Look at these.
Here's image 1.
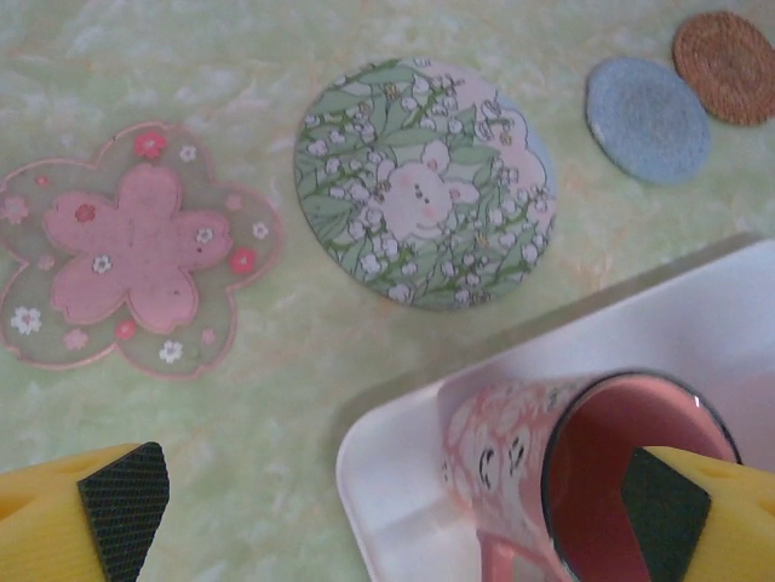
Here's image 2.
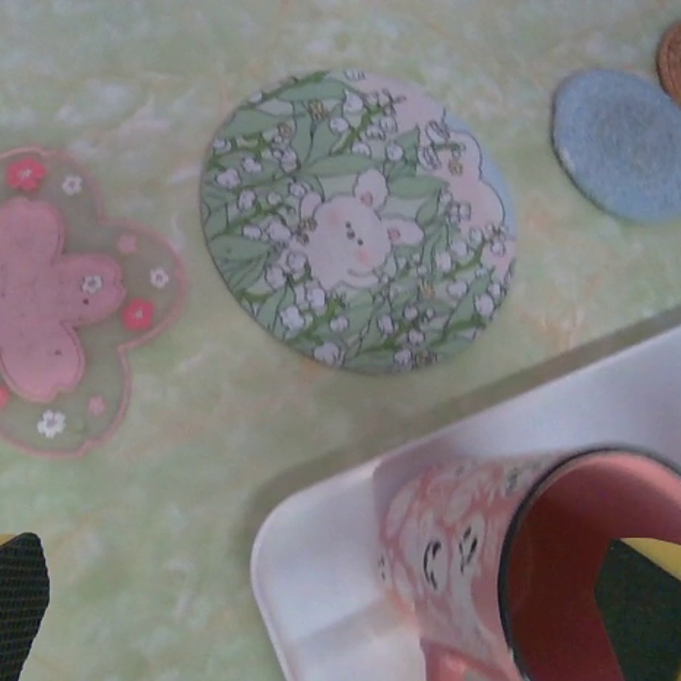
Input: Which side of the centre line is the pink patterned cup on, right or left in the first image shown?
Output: right
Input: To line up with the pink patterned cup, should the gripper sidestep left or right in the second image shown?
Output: right
